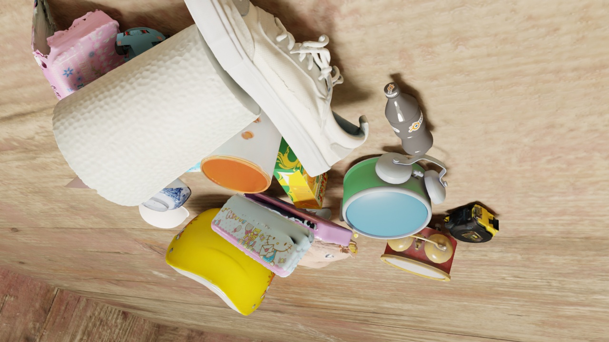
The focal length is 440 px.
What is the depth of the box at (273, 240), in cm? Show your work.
Edge pixels: (225, 202), (351, 256)
True size ≈ 20.7 cm
Size in pixels = √((351 − 225)² + (256 − 202)²) = 137 px
Distance from the camera = focal length × true size / size in pixels = 440 × 20.7 / 137 = 66.5 cm
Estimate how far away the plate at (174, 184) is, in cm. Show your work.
Edge pixels: (68, 183), (186, 185)
True size ≈ 18.1 cm
Size in pixels = √((186 − 68)² + (185 − 183)²) = 118 px
Distance from the camera = focal length × true size / size in pixels = 440 × 18.1 / 118 = 67.5 cm
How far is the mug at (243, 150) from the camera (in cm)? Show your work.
Edge pixels: (210, 180), (276, 127)
True size ≈ 10.0 cm
Size in pixels = √((276 − 210)² + (180 − 127)²) = 85 px
Distance from the camera = focal length × true size / size in pixels = 440 × 10.0 / 85 = 51.8 cm
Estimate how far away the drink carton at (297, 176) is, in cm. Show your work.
Edge pixels: (281, 139), (321, 208)
True size ≈ 11.3 cm
Size in pixels = √((321 − 281)² + (208 − 139)²) = 80 px
Distance from the camera = focal length × true size / size in pixels = 440 × 11.3 / 80 = 62.1 cm
